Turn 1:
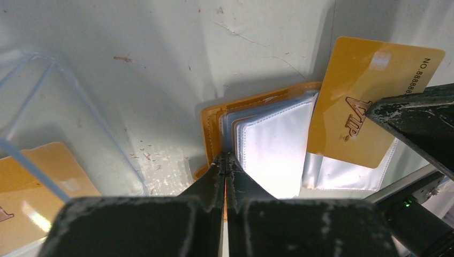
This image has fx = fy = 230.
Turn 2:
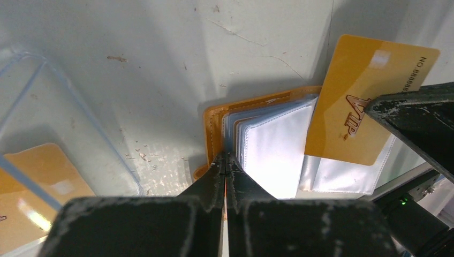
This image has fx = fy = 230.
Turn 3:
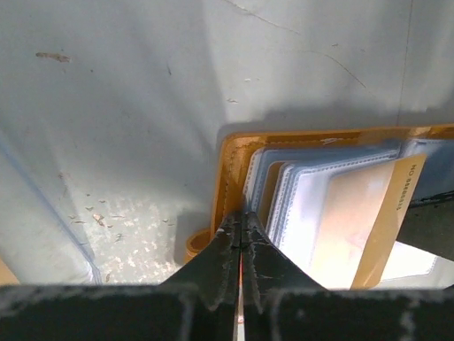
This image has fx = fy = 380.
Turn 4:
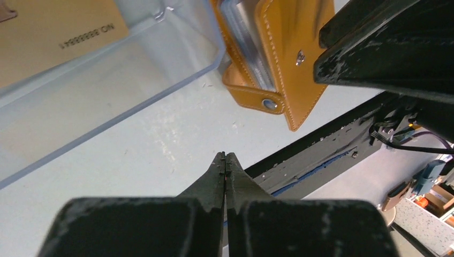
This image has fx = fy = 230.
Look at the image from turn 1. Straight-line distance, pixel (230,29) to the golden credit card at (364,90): 9 cm.
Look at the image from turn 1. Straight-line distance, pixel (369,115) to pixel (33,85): 18 cm.
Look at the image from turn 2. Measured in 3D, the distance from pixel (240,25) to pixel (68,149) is 10 cm.
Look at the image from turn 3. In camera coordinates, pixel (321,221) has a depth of 15 cm.
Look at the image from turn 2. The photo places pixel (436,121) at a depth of 14 cm.
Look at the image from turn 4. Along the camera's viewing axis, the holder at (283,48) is 12 cm out.
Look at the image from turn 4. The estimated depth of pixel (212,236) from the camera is 5 cm.
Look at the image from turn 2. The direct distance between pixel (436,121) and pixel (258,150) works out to 11 cm.
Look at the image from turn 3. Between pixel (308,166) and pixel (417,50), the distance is 7 cm.
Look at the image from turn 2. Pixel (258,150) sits 14 cm from the camera.
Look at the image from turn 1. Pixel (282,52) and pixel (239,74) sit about 3 cm from each other.
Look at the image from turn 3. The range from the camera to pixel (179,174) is 13 cm.
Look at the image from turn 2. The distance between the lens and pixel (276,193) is 17 cm.
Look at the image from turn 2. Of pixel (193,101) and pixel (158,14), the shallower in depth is pixel (158,14).
